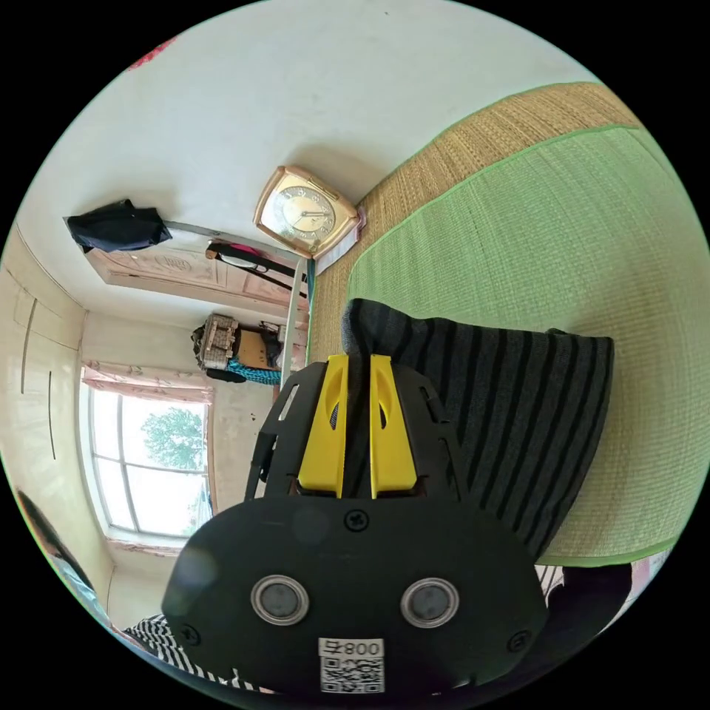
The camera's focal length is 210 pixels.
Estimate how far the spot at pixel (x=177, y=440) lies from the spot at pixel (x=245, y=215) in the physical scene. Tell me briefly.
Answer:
Best guess: 2.974 m.
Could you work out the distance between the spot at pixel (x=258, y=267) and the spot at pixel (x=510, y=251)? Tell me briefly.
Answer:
It comes to 1.153 m.
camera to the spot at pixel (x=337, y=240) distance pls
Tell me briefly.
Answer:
Looks like 0.757 m.
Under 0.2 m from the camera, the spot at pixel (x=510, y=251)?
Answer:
No.
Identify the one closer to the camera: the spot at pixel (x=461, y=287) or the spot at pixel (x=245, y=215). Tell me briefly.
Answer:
Going with the spot at pixel (x=461, y=287).
